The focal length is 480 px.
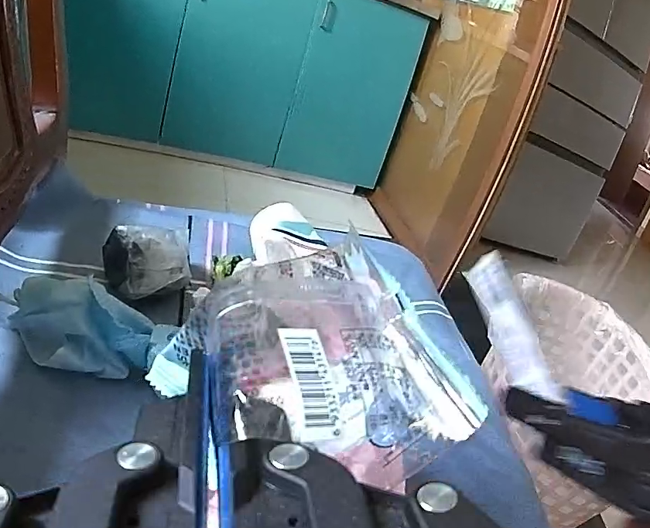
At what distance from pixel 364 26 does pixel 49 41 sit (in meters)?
1.384

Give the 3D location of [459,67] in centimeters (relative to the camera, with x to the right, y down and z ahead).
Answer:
(46.7, -62.2, 142.7)

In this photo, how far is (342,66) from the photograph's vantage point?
1.571 m

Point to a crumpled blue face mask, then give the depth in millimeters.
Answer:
(73, 328), 247 millimeters

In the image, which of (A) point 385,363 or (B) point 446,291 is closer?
(A) point 385,363

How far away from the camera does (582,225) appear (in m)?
2.028

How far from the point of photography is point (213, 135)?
1604 millimetres

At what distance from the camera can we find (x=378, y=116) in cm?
171.4

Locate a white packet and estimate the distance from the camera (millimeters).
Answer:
(282, 224), 424 millimeters

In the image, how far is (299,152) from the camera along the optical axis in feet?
5.652

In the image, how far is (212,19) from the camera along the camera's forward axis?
1.372 m

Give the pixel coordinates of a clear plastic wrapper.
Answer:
(329, 359)

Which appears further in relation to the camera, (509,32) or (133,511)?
(509,32)

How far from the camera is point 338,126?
1697mm

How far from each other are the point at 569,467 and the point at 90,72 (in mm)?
1635

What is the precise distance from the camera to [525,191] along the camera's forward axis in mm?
1832

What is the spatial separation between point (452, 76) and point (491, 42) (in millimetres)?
217

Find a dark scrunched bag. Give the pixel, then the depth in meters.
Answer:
[147,255], 0.330 meters

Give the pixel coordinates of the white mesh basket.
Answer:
(607, 336)

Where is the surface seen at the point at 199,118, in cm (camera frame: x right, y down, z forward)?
(-42.3, -50.6, 155.5)

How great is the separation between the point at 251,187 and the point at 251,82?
0.366 m
